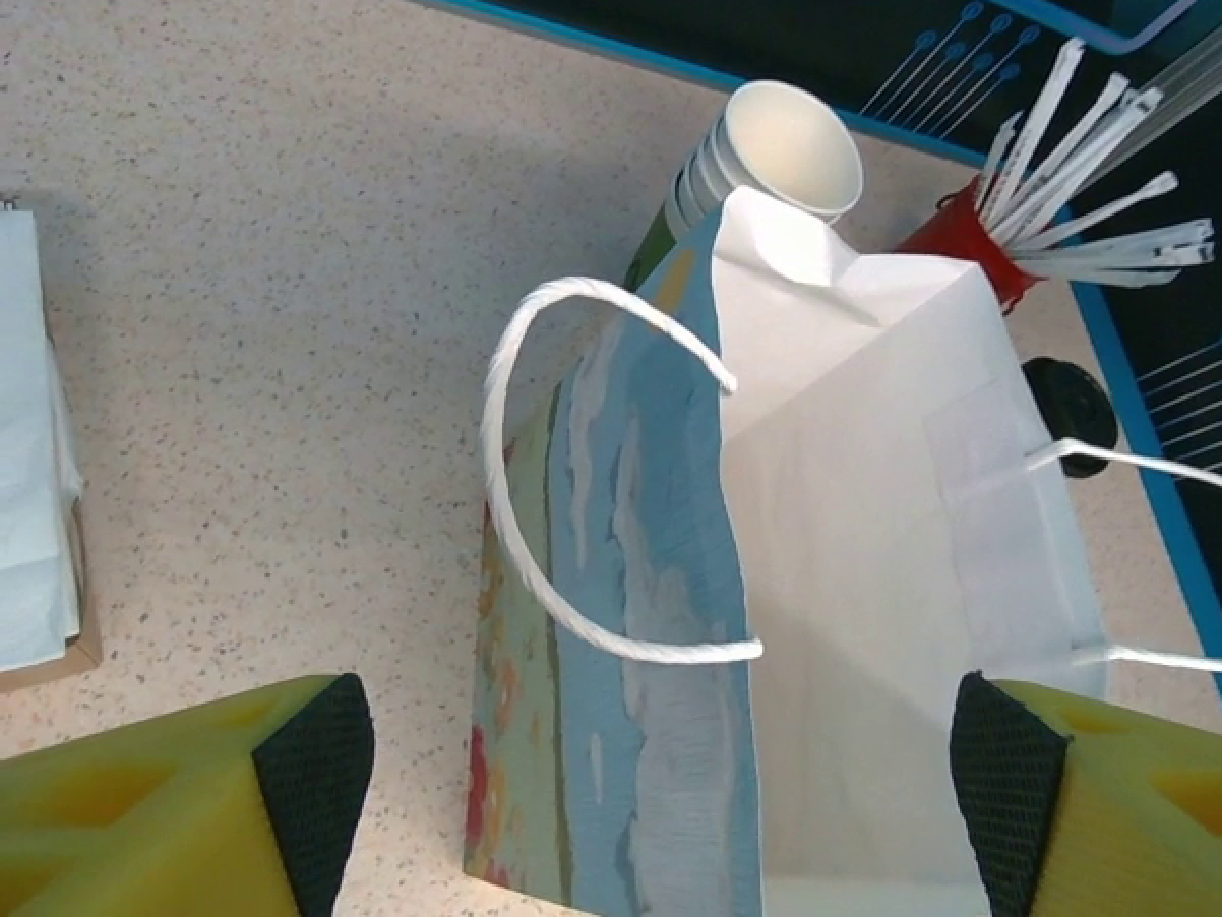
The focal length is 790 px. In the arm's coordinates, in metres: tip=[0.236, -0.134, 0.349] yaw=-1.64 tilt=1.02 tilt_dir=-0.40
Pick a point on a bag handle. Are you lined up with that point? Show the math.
Bag handle: at (712, 653)
Where the gripper would land if lowered straight down: (325, 795)
Error right in the image ≈ 0.044 m
Error up in the image ≈ 0.022 m
Image right, in the arm's axes = (cos(yaw), sin(yaw)) = (cos(-1.64), sin(-1.64)) = (-0.069, -0.998)
Image up, in the arm's axes = (-sin(yaw), cos(yaw)) = (0.998, -0.069)
Move = error right * image right + error up * image up = 0.044 * (-0.069, -0.998) + 0.022 * (0.998, -0.069) = (0.019, -0.045) m
Goal = tip + move = (0.236, -0.134) + (0.019, -0.045) = (0.255, -0.179) m
Distance to move = sqrt(0.019^2 + (-0.045)^2) = 0.049 m
Lined up (within 0.02 m)? 0.049 >= 0.02, so no
